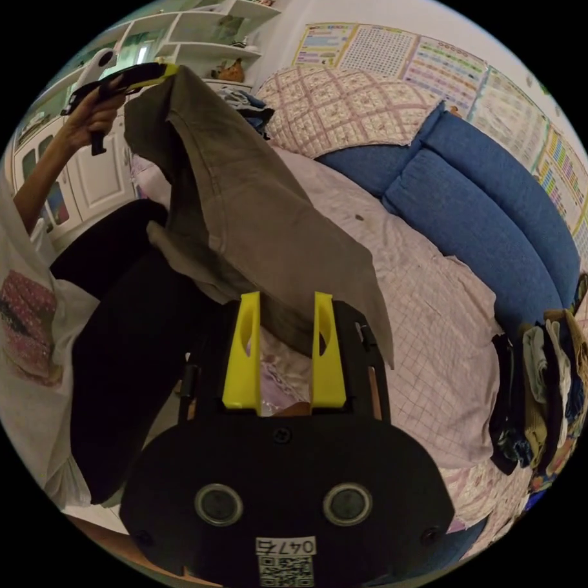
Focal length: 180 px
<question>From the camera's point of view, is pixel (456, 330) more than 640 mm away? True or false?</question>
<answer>false</answer>
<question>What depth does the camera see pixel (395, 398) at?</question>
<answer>195 mm</answer>
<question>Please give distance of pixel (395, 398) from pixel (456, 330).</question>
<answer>259 mm</answer>
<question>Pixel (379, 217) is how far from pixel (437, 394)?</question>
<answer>494 mm</answer>
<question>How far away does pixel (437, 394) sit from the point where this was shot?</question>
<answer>201 mm</answer>
